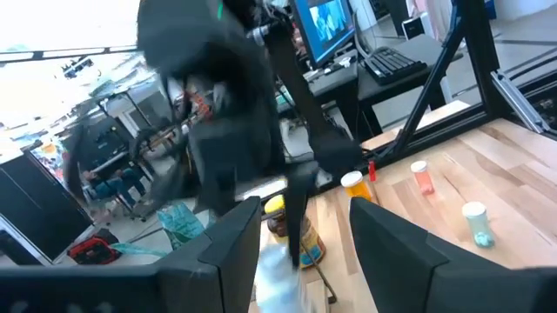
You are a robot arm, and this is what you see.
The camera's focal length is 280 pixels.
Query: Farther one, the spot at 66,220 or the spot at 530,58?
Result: the spot at 66,220
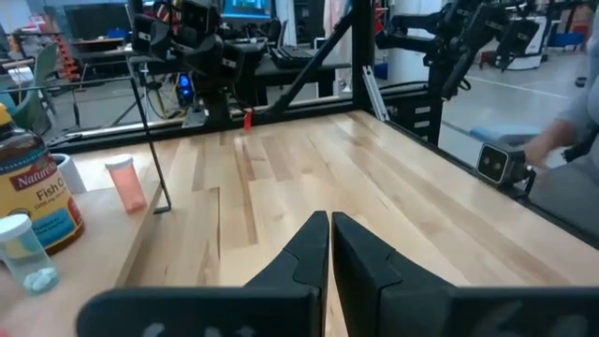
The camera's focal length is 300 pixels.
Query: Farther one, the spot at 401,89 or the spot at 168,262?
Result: the spot at 401,89
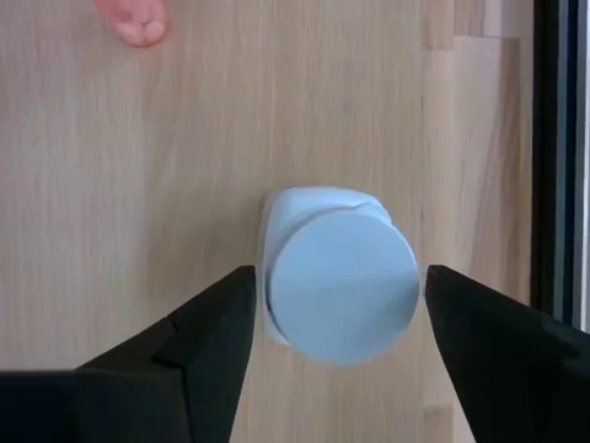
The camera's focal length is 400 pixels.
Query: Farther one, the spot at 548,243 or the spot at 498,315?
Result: the spot at 548,243
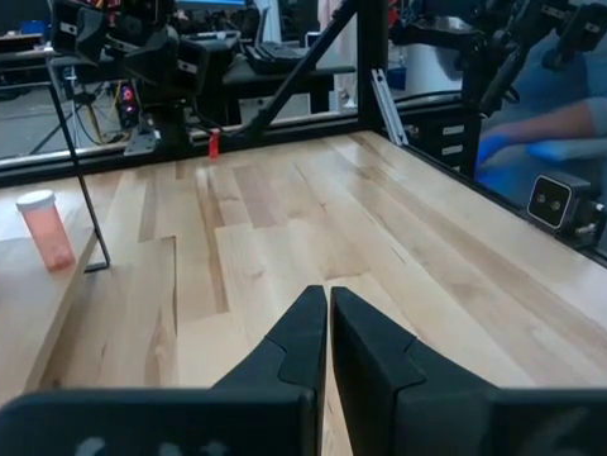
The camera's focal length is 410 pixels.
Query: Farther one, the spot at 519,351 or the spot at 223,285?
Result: the spot at 223,285
